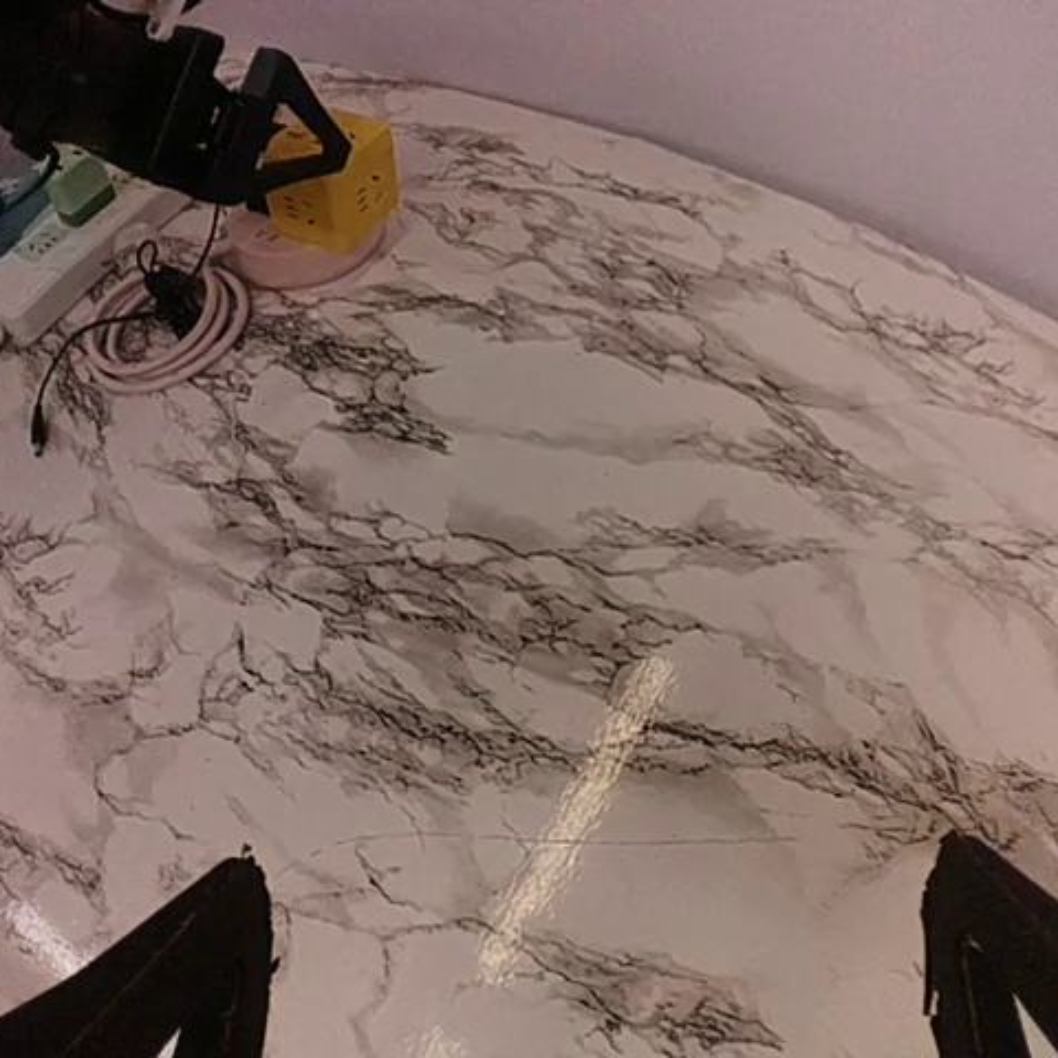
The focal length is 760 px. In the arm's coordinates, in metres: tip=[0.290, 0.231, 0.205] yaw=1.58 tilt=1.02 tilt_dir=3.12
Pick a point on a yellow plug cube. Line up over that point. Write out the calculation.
Yellow plug cube: pixel (333, 210)
Spot straight below the gripper: (562, 936)
Offset right in the picture ≈ -0.131 m
Offset up in the picture ≈ 0.344 m
Picture right, in the arm's axes = (cos(yaw), sin(yaw)) = (cos(1.58), sin(1.58)) = (-0.009, 1.000)
Picture up, in the arm's axes = (-sin(yaw), cos(yaw)) = (-1.000, -0.009)
Move = offset right × picture right + offset up × picture up = -0.131 × (-0.009, 1.000) + 0.344 × (-1.000, -0.009) = (-0.343, -0.134) m
Goal = tip + move = (0.290, 0.231) + (-0.343, -0.134) = (-0.053, 0.097) m
Length of the move = √((-0.343)² + (-0.134)²) = 0.368 m
Lined up before moving (within 0.02 m)? 0.368 ≥ 0.02, so no
